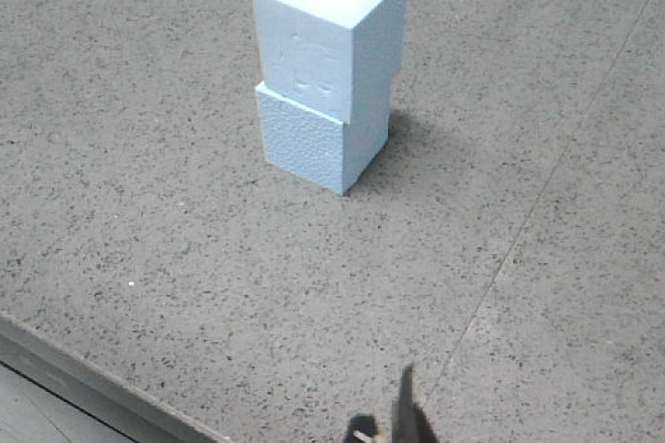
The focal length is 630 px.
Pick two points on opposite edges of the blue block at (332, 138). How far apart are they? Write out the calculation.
Actual size ≈ 8.0 cm
Endpoints: (263, 136), (384, 140)
Apparent size = √((384 - 263)² + (140 - 136)²) = 121 px
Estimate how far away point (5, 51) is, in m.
0.466
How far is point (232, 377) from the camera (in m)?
0.327
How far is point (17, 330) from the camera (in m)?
0.343
